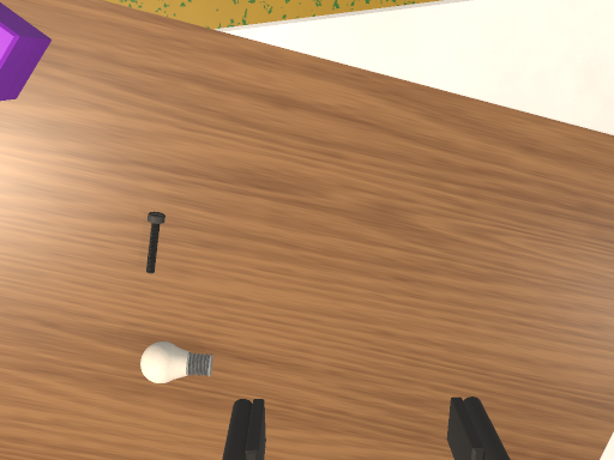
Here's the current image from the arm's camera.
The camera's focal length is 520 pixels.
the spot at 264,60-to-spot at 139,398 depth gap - 0.058 m.
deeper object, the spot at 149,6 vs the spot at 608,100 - The spot at 149,6.
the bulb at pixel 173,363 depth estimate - 0.306 m.
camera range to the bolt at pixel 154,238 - 0.296 m.
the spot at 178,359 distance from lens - 0.307 m.
